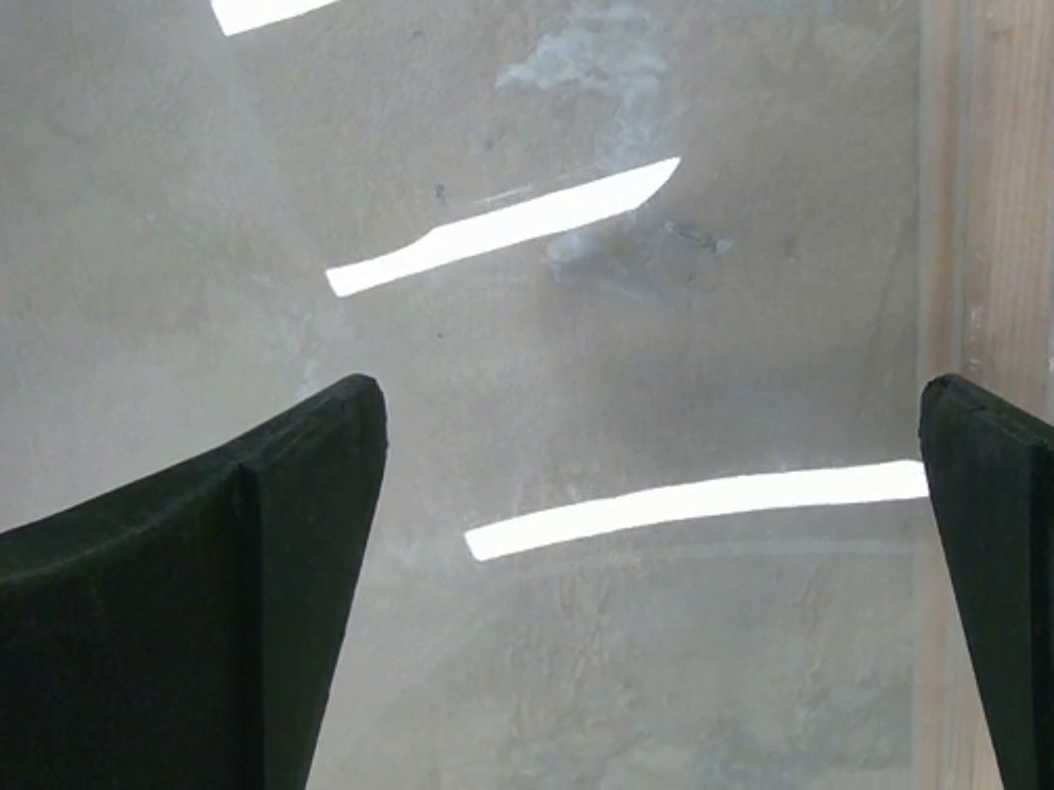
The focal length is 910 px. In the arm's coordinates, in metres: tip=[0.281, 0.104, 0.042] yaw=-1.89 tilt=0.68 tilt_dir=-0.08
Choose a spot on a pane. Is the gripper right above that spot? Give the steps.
Pane: pixel (74, 181)
Spot straight below the gripper: (688, 334)
Offset right in the picture ≈ -0.135 m
Offset up in the picture ≈ 0.029 m
Picture right, in the arm's axes = (cos(yaw), sin(yaw)) = (cos(-1.89), sin(-1.89)) = (-0.314, -0.949)
Picture up, in the arm's axes = (-sin(yaw), cos(yaw)) = (0.949, -0.314)
Move = offset right · picture right + offset up · picture up = -0.135 · (-0.314, -0.949) + 0.029 · (0.949, -0.314) = (0.070, 0.119) m
Goal = tip + move = (0.281, 0.104) + (0.070, 0.119) = (0.351, 0.223) m
Distance to move = √(0.070² + 0.119²) = 0.138 m
Lined up (within 0.02 m)? 0.138 ≥ 0.02, so no
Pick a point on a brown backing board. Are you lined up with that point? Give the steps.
Brown backing board: pixel (994, 256)
Spot straight below the gripper: (688, 334)
Offset right in the picture ≈ 0.055 m
Offset up in the picture ≈ 0.021 m
Picture right, in the arm's axes = (cos(yaw), sin(yaw)) = (cos(-1.89), sin(-1.89)) = (-0.314, -0.949)
Picture up, in the arm's axes = (-sin(yaw), cos(yaw)) = (0.949, -0.314)
Move = offset right · picture right + offset up · picture up = 0.055 · (-0.314, -0.949) + 0.021 · (0.949, -0.314) = (0.003, -0.059) m
Goal = tip + move = (0.281, 0.104) + (0.003, -0.059) = (0.284, 0.045) m
Distance to move = √(0.003² + (-0.059)²) = 0.059 m
Lined up (within 0.02 m)? 0.059 ≥ 0.02, so no
